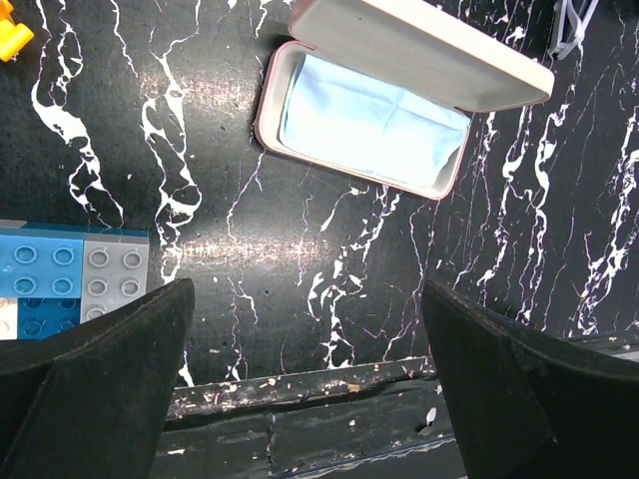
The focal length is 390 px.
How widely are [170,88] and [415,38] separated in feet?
0.471

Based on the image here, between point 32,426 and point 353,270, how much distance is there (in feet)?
0.856

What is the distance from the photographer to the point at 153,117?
233 mm

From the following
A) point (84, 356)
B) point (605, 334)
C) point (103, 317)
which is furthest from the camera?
point (605, 334)

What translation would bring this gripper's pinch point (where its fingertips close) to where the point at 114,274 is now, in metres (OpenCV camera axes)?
(-0.104, -0.001, 0.058)

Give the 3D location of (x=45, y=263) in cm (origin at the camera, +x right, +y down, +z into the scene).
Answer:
(-13.3, 1.1, 19.4)

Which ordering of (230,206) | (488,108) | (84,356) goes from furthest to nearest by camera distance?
(488,108) > (230,206) > (84,356)

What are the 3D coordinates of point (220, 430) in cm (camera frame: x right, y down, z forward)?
(-7.2, 14.7, 30.3)

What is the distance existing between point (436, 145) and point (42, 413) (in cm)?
28.6

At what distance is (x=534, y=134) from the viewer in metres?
0.353

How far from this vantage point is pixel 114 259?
8.10 inches

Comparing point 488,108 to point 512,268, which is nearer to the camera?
point 488,108

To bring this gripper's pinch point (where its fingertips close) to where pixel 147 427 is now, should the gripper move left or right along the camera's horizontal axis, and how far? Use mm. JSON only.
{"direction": "left", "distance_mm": 44}

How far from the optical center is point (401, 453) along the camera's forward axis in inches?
14.90

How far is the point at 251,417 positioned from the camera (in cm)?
31.3

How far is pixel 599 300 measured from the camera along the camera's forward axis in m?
0.450

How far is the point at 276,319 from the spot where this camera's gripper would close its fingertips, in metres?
0.154

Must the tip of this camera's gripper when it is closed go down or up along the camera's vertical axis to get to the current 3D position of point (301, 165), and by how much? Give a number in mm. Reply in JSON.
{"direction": "up", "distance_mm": 73}

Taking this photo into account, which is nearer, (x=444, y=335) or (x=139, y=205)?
(x=444, y=335)

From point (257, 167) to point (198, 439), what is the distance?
8.30 inches

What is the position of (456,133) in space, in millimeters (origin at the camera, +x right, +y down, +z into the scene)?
(107, -81, 289)

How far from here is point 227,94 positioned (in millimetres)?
246

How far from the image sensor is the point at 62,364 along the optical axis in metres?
0.071

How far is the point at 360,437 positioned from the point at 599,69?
1.354ft

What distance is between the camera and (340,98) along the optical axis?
0.853 ft

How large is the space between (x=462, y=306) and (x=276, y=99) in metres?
0.191

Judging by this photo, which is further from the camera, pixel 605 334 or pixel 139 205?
pixel 605 334
